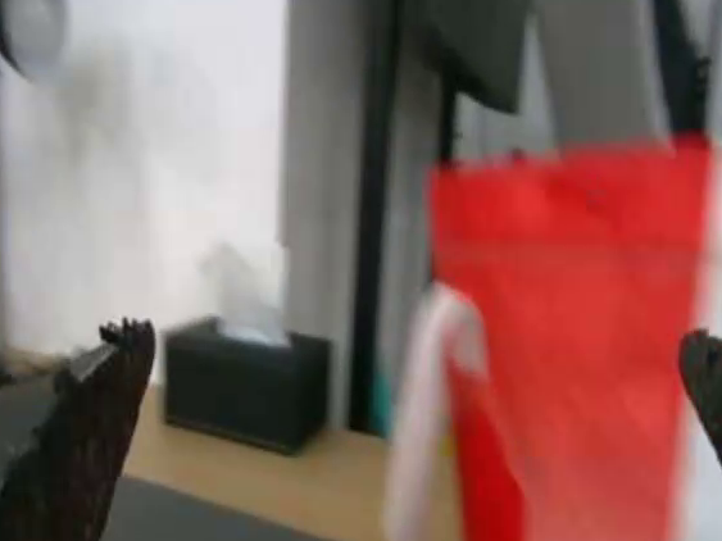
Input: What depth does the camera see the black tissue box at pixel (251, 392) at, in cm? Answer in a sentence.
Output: Measured from the camera, the black tissue box at pixel (251, 392) is 79.4 centimeters away.
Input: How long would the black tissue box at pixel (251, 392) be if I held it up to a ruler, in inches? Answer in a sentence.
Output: Lengthwise, the black tissue box at pixel (251, 392) comes in at around 8.6 inches.
